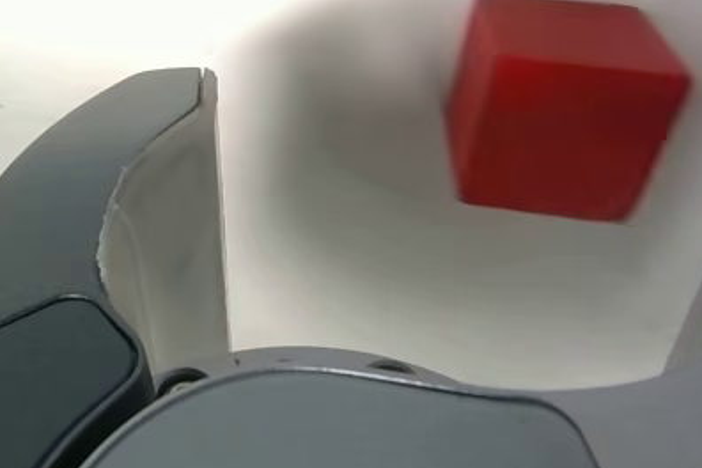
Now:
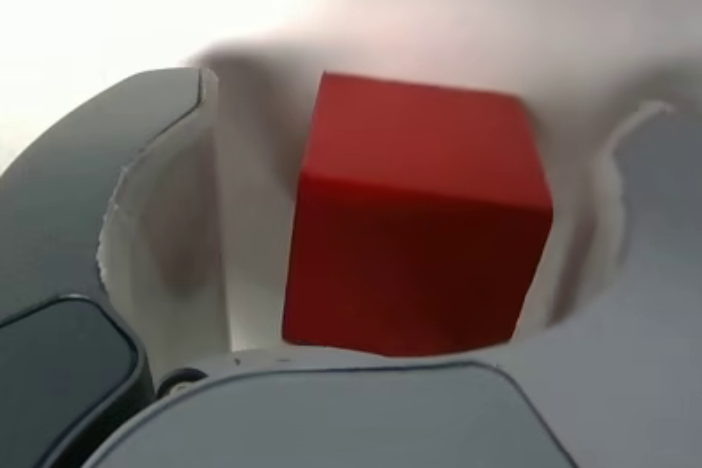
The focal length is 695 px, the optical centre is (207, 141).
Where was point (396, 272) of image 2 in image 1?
[561, 133]
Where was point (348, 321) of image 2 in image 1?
[516, 178]
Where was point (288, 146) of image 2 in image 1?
[435, 55]
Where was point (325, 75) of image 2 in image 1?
out of view
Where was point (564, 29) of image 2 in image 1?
out of view
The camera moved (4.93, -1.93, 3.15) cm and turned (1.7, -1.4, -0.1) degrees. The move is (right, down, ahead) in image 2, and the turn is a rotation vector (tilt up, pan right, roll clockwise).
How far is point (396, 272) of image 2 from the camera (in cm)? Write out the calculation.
Same point in image 1: (561, 133)
Lens distortion: small
Without the rotation = (561, 133) rotated by (-1.7, 1.4, 0.1) degrees = (583, 154)
Parallax in x = 583 - 396 = 187 px
Pixels from centre = 583 - 207 = 376 px
Depth = (focal length * move right - pixels from centre * move ahead) / parallax = (695 * 4.93 - 376 * 3.15) / 187 = (3426.35 - 1184.4) / 187 = 2241.95 / 187 = 12.0 cm
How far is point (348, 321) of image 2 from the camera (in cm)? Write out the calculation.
Same point in image 1: (516, 178)
Lens distortion: small
Without the rotation = (516, 178) rotated by (-1.7, 1.4, 0.1) degrees = (537, 200)
Parallax in x = 537 - 348 = 189 px
Pixels from centre = 537 - 207 = 330 px
Depth = (focal length * move right - pixels from centre * move ahead) / parallax = (695 * 4.93 - 330 * 3.15) / 189 = (3426.35 - 1039.5) / 189 = 2386.85 / 189 = 12.6 cm
